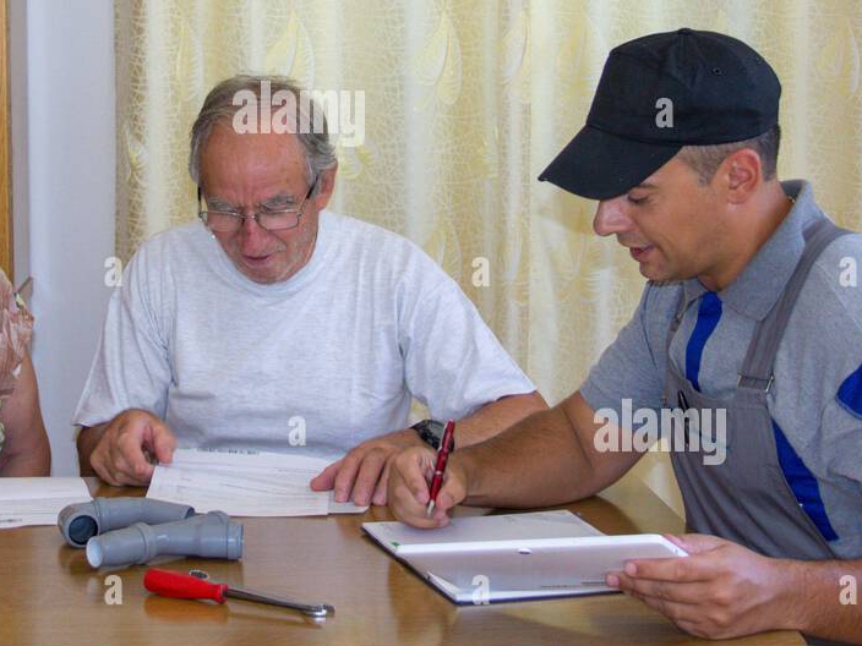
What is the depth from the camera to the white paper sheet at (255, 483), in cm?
179.3
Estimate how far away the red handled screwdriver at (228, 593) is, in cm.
139.0
